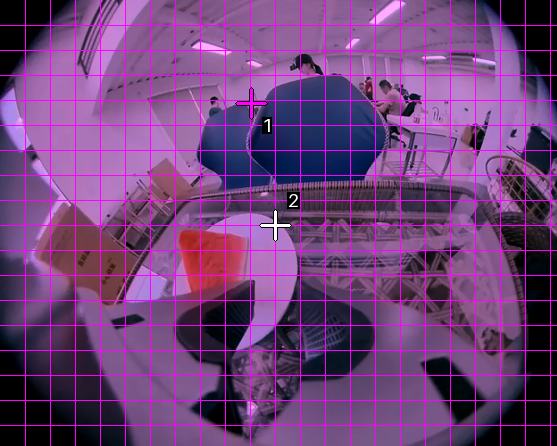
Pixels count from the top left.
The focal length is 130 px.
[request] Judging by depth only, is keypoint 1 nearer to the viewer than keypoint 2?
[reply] No
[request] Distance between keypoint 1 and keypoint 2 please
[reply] ~641.2 centimetres
